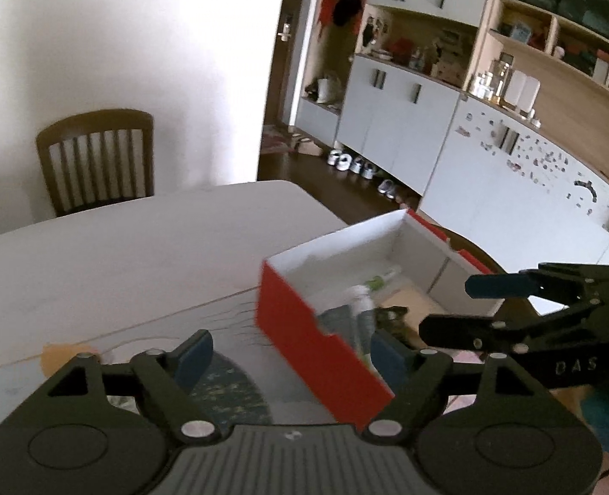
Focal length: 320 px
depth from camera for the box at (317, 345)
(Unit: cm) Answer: about 30.2 centimeters
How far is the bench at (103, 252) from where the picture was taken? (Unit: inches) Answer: about 17.2 inches
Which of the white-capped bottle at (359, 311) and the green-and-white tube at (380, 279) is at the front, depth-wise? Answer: the white-capped bottle
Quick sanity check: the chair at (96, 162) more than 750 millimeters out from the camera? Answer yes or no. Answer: yes
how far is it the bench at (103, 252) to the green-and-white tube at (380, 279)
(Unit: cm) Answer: about 44.2 centimeters
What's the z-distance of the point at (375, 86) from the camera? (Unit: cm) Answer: about 215.8 centimeters
